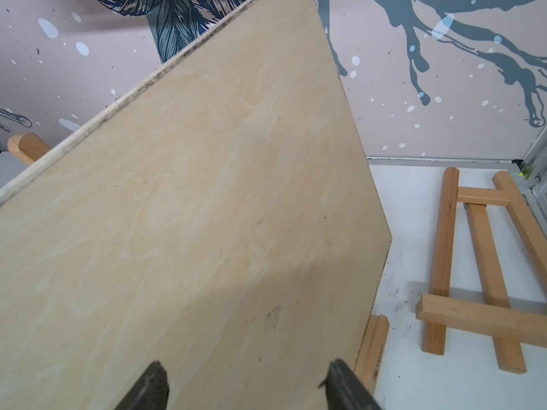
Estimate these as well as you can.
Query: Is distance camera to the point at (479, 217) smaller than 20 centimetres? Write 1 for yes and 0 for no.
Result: 0
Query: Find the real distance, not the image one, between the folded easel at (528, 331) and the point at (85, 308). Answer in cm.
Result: approx 40.1 centimetres
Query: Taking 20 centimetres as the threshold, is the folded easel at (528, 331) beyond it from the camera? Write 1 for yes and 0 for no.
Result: 1
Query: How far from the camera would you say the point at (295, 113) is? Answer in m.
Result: Roughly 0.213 metres.
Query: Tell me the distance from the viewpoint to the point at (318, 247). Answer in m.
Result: Its depth is about 0.237 metres.
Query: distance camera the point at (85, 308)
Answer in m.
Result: I'd say 0.101 metres.
